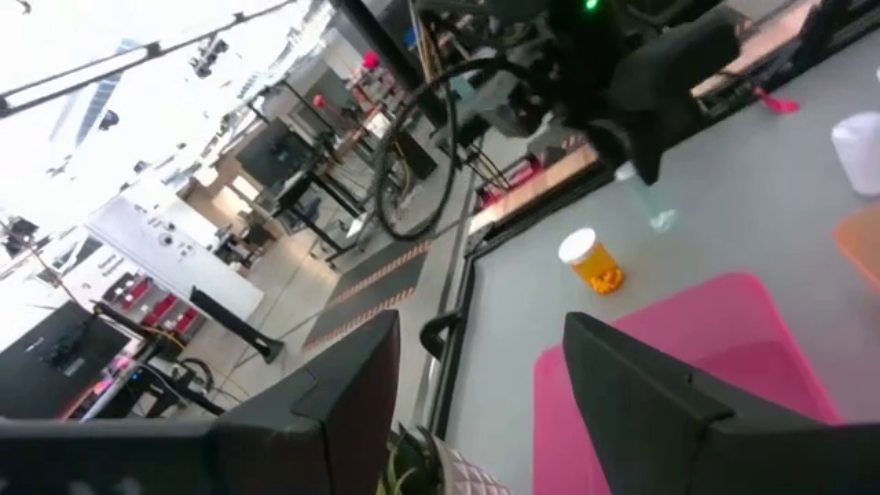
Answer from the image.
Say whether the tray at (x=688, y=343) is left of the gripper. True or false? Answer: false
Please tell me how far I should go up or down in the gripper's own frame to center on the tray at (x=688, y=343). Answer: 136 mm down
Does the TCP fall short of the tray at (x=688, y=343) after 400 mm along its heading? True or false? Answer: false
